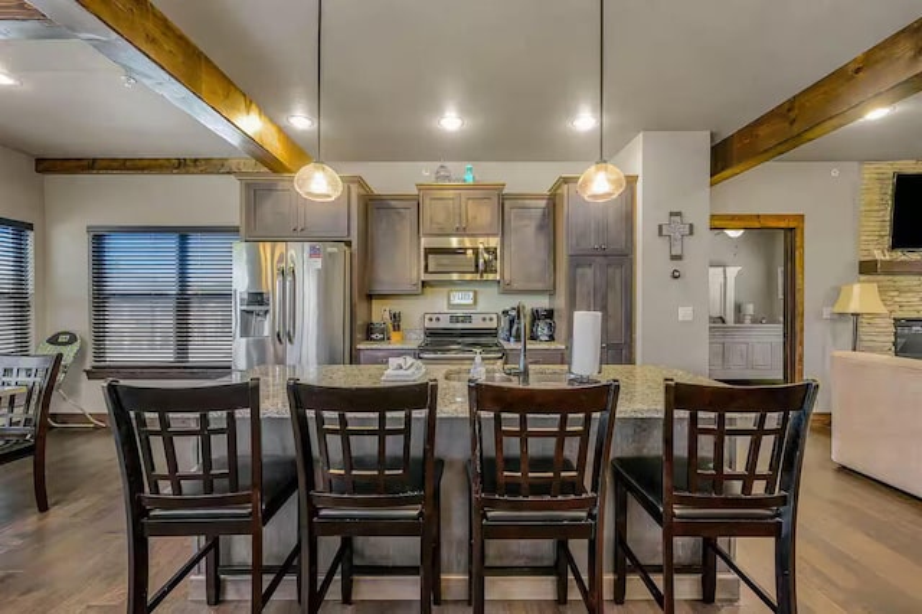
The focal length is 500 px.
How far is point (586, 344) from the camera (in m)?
2.203
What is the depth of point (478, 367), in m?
2.438
